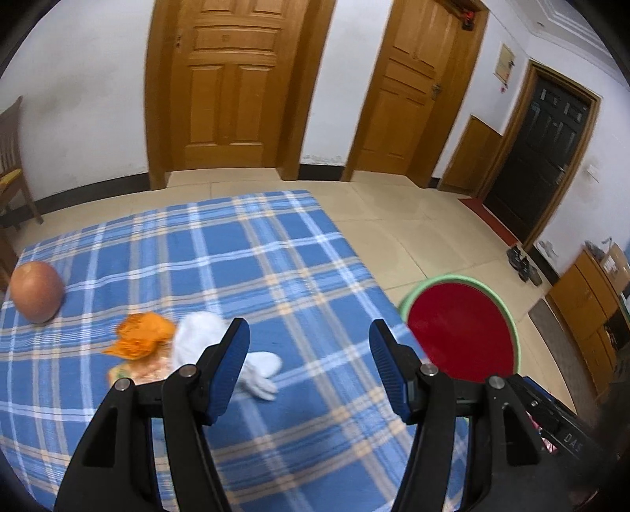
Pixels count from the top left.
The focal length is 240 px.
how far is the spot at pixel (484, 177) from the spot at pixel (262, 59) in real life
Roughly is fine. Spell it out.
=> Two hundred sixty-two centimetres.
how far is the spot at pixel (110, 271) from the spot at pixel (475, 438) in real life
Roughly is fine. Spell it out.
=> Thirty-four centimetres.
how far is the spot at pixel (366, 441) from the spot at pixel (484, 158) in real life
Roughly is fine. Spell it out.
=> Two hundred ninety-six centimetres.
the spot at pixel (262, 59) or the spot at pixel (484, 177) nearer to camera
=> The spot at pixel (262, 59).
